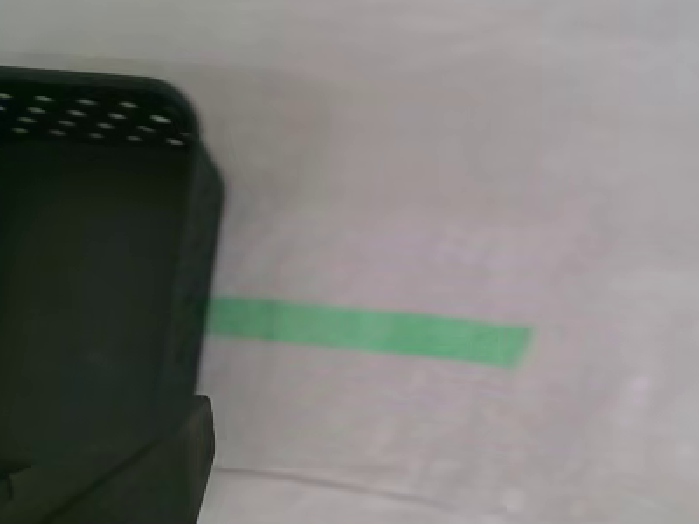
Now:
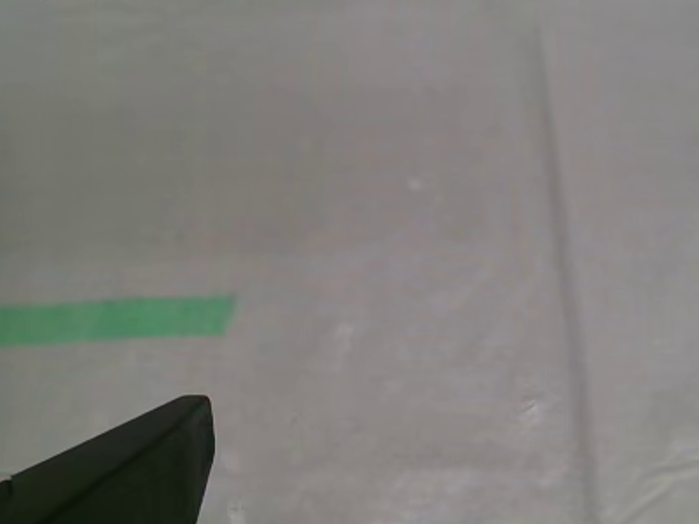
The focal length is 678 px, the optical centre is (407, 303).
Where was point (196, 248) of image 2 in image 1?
[495, 273]
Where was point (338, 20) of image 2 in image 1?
[662, 52]
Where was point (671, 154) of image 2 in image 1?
out of view
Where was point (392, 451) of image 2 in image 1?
[679, 519]
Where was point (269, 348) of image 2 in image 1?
[562, 389]
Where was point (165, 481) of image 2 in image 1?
on the gripper
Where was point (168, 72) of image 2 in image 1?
[482, 84]
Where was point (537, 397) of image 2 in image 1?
out of view
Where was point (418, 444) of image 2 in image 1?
out of view
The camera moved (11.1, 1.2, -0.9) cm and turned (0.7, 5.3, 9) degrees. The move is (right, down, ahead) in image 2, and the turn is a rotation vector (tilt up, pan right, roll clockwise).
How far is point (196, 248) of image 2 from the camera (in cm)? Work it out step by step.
Match in image 1: (495, 273)
Lens distortion: small
With the camera's turn undone = (495, 273) rotated by (-0.7, -5.3, -9) degrees = (427, 273)
Parallax in x = 427 - 196 = 231 px
Pixels from centre = 427 - 407 = 20 px
Depth = (focal length * move right - pixels from centre * move ahead) / parallax = (678 * 11.1 - 20 * (-0.9)) / 231 = (7525.8 - (-18)) / 231 = 7543.8 / 231 = 32.7 cm
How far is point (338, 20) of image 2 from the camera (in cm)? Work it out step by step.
Match in image 1: (662, 52)
Lens distortion: small
With the camera's turn undone = (662, 52) rotated by (-0.7, -5.3, -9) degrees = (552, 37)
Parallax in x = 552 - 338 = 214 px
Pixels from centre = 552 - 407 = 145 px
Depth = (focal length * move right - pixels from centre * move ahead) / parallax = (678 * 11.1 - 145 * (-0.9)) / 214 = (7525.8 - (-130.5)) / 214 = 7656.3 / 214 = 35.8 cm
